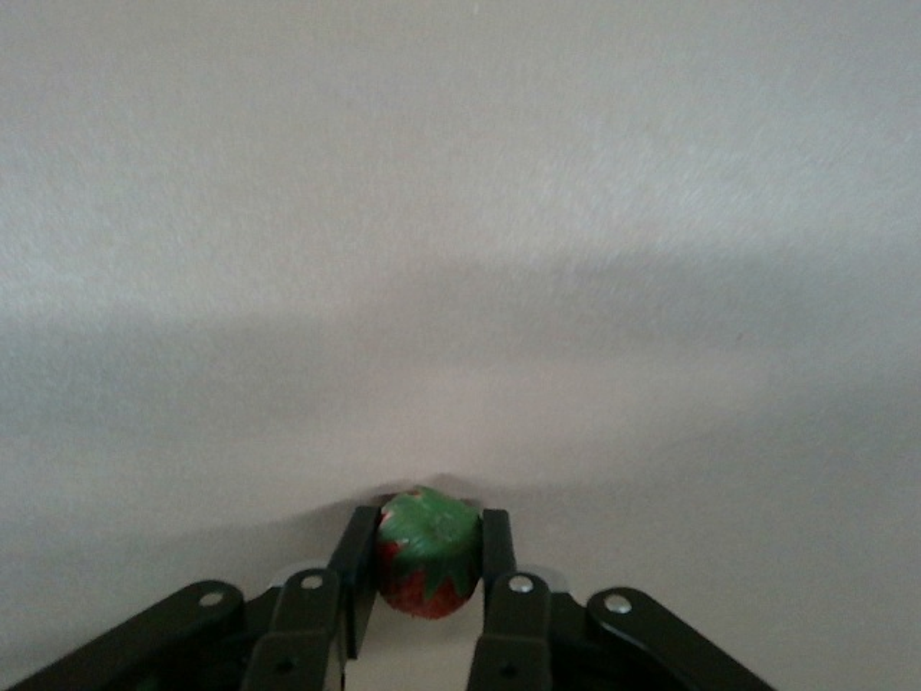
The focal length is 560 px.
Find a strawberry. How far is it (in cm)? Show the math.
Pixel: (428, 547)
Edges: (418, 616), (439, 491)
Span in pixels = sqrt((439 - 418)^2 + (616 - 491)^2) = 127 px
True span ≈ 3.2 cm
Distance = focal length * true span / span in pixels = 560 * 3.2 / 127 = 14.1 cm
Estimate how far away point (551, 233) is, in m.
0.16
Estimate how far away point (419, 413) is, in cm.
16.1
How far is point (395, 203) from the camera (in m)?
0.15
